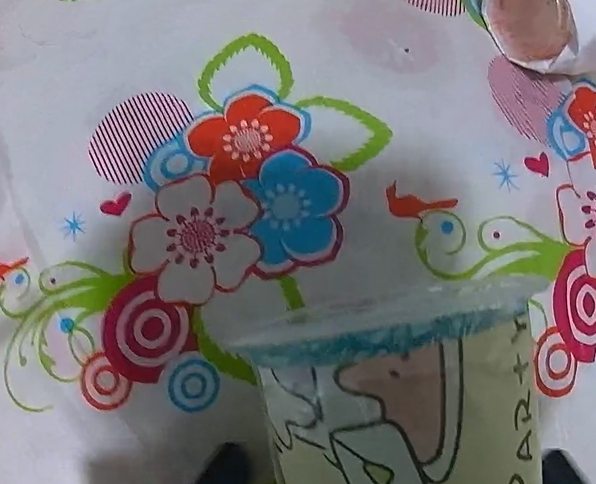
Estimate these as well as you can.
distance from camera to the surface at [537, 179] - 17.2 cm
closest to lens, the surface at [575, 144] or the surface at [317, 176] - The surface at [317, 176]
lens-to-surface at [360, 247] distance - 14.1 cm
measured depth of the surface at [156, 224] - 12.8 cm
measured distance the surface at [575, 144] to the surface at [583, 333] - 10.7 cm
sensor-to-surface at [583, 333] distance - 15.5 cm
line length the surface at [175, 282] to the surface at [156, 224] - 2.0 cm
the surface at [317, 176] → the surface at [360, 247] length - 2.9 cm
